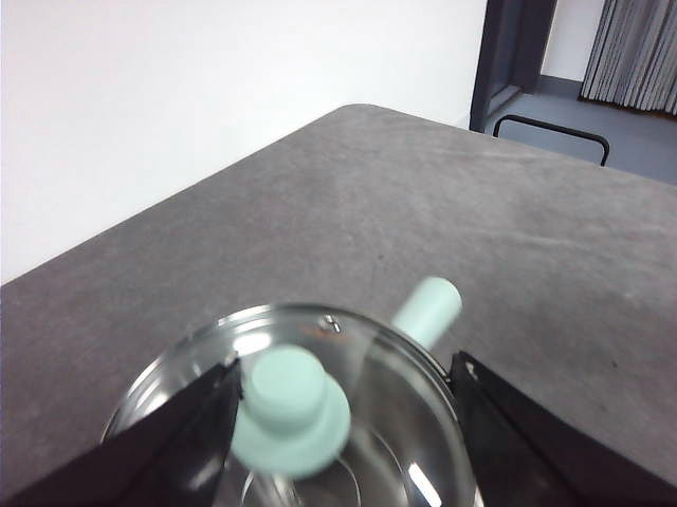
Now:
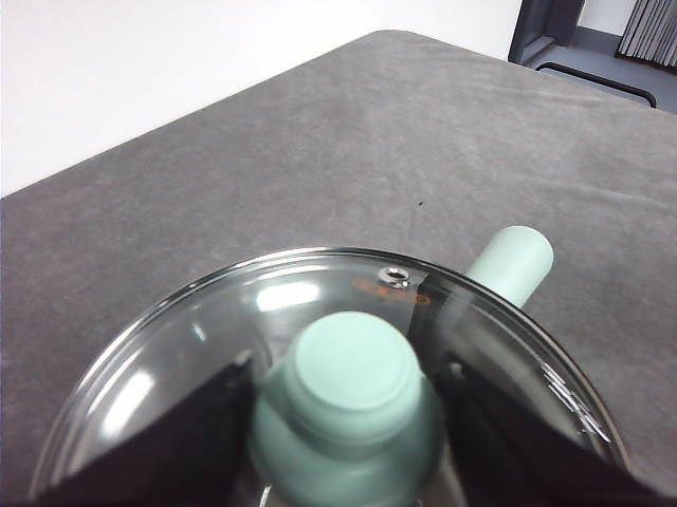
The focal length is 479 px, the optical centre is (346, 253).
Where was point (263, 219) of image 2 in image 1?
[247, 278]
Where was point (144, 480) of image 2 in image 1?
on the gripper
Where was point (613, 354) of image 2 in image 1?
[536, 375]
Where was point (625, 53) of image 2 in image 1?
[587, 96]
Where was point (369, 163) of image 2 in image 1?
[337, 224]
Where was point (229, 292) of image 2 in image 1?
[216, 341]
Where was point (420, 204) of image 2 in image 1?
[380, 257]
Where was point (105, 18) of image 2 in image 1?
[110, 121]
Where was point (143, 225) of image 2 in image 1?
[145, 290]
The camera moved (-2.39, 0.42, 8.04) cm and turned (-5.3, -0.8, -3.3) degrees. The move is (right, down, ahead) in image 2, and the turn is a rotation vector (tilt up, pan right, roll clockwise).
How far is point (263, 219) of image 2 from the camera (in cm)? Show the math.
Same point in image 1: (247, 278)
Lens distortion: small
Corrected for the turn = (247, 278) rotated by (5.3, 0.8, 3.3) degrees = (254, 228)
Disparity in x = 254 - 263 = -9 px, too small to triangulate
Estimated depth ≈ 42.7 cm
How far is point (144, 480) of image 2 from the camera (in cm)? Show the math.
Same point in image 1: it moves with the camera, so can't triangulate
Estimated depth ≈ 7.2 cm
